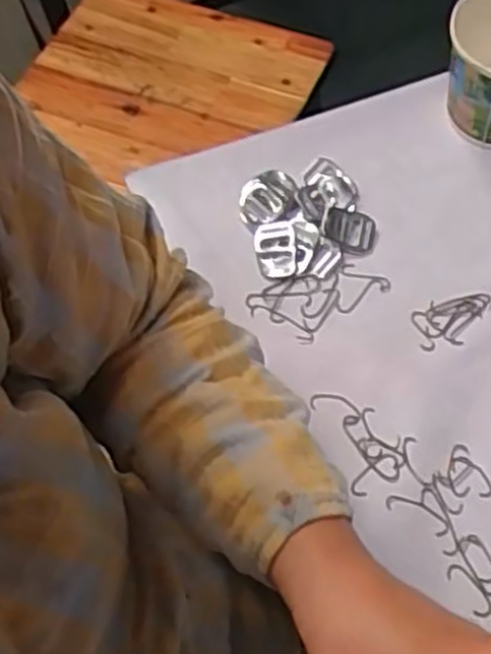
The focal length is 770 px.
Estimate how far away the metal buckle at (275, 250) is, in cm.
53.3
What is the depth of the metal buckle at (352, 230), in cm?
54.2
